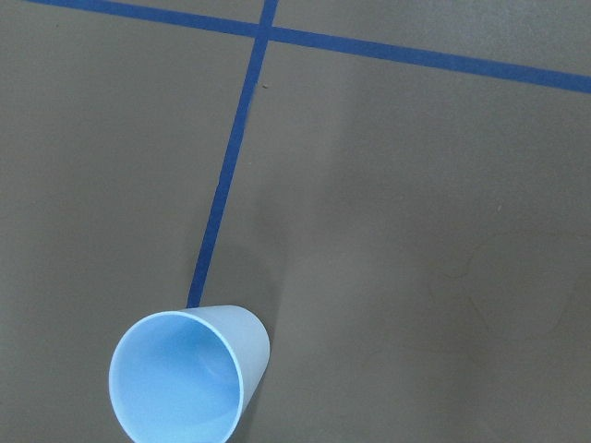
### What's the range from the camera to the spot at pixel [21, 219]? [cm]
Approx. 34.5 cm

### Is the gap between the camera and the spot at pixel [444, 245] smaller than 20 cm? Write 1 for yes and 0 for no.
0

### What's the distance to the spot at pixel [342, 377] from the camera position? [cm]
Approx. 28.4 cm

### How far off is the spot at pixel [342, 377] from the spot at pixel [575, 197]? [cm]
Approx. 18.4 cm

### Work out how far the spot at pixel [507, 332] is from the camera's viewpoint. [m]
Approx. 0.263 m

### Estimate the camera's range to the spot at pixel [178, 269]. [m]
Approx. 0.313 m

